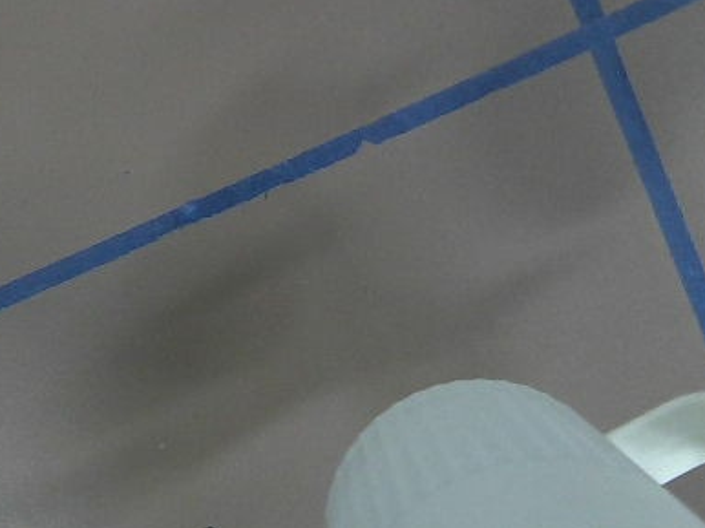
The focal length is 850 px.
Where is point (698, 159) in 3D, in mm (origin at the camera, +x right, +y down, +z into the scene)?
(141, -43, 359)

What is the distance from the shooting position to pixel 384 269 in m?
0.372

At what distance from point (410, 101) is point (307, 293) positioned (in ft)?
0.307

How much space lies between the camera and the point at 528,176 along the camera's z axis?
362 mm

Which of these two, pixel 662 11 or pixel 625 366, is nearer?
pixel 662 11

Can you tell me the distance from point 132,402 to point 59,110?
13.6 cm

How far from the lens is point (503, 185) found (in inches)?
14.29

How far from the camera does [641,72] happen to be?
35.2 cm

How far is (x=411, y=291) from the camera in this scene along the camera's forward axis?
0.374 metres

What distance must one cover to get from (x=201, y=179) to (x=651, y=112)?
189 millimetres

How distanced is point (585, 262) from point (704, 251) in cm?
4.8

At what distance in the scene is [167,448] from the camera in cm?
39.3

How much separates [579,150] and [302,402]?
0.163 meters

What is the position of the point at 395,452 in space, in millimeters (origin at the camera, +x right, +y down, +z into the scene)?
(9, 40, 183)

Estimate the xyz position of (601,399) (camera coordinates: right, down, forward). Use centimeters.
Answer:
(10.9, 5.9, 38.2)

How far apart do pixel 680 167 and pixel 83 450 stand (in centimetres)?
29.4

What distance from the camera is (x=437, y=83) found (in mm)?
355

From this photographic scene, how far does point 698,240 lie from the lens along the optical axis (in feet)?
1.200

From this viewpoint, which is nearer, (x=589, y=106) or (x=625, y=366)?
(x=589, y=106)

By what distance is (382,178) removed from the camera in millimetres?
364
